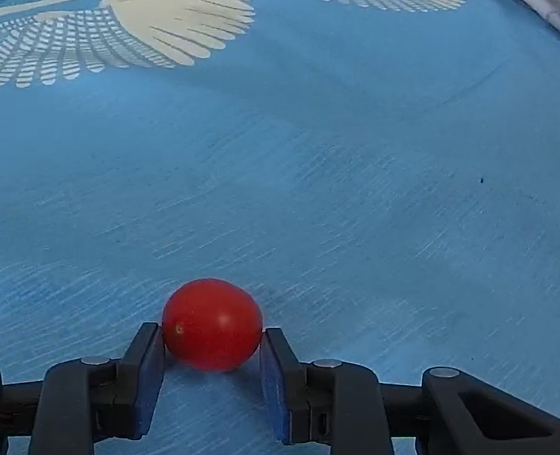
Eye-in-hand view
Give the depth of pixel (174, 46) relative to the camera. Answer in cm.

31.5 centimetres

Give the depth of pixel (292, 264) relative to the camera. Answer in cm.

18.5 centimetres

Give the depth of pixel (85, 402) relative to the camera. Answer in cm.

7.8 centimetres

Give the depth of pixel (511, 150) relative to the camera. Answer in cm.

26.1 centimetres

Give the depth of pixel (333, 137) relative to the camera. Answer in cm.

25.1 centimetres

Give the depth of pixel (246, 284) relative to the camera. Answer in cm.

17.6 centimetres

